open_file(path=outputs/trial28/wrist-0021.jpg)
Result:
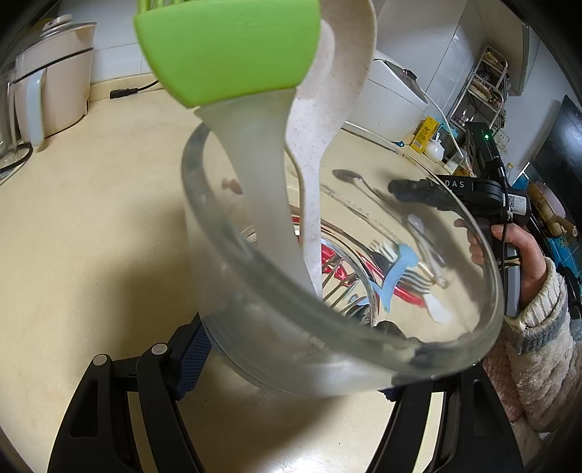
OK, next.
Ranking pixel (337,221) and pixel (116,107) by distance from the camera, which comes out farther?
The farther one is pixel (116,107).
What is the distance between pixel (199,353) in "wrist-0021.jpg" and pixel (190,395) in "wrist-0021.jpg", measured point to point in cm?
Close to 3.1cm.
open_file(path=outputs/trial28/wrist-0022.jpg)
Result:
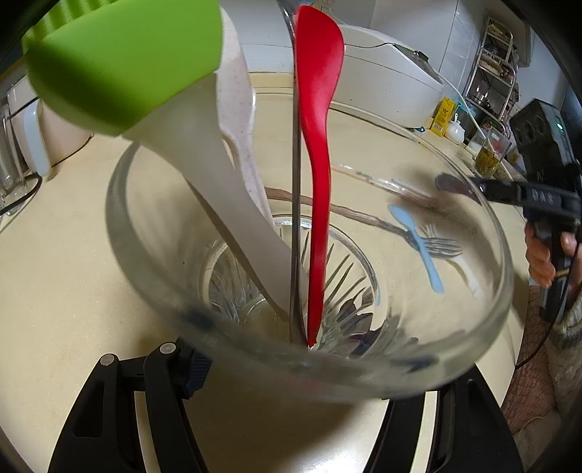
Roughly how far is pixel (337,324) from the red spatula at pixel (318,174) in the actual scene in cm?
I'd say 9.3cm.
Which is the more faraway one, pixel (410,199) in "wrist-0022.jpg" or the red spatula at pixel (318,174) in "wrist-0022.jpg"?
Pixel (410,199) in "wrist-0022.jpg" is further away.
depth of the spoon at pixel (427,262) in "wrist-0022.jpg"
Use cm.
About 16.9cm.
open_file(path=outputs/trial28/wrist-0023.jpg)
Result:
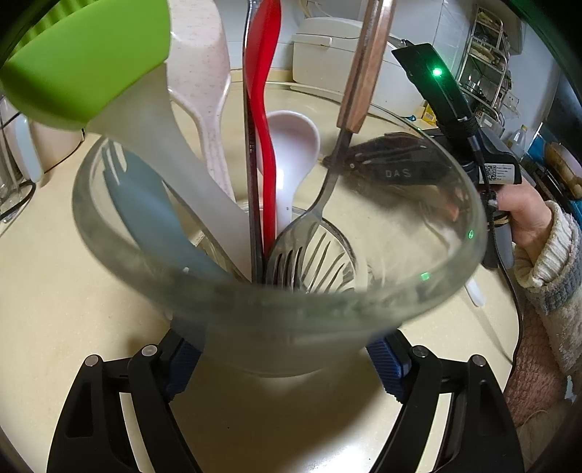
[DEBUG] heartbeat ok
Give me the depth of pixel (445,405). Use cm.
The depth is 9.0cm.
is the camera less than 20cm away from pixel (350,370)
Yes
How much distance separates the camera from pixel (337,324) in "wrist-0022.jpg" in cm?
Depth: 12.4cm.
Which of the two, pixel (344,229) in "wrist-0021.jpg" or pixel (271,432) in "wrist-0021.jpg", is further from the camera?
pixel (344,229) in "wrist-0021.jpg"
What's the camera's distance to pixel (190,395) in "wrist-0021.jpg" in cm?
Estimated at 8.8cm.
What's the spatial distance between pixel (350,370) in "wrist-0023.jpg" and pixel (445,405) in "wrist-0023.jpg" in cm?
Around 8.0cm, point to point.
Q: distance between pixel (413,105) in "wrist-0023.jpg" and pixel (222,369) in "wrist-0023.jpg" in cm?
About 54.8cm, straight-line.
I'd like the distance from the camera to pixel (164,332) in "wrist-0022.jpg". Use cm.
It's 11.0cm away.
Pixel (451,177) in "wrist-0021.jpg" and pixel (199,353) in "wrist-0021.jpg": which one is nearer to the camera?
That would be pixel (199,353) in "wrist-0021.jpg".
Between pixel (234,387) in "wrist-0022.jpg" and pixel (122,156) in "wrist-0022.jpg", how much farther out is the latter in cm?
Pixel (122,156) in "wrist-0022.jpg" is farther by 11.7cm.
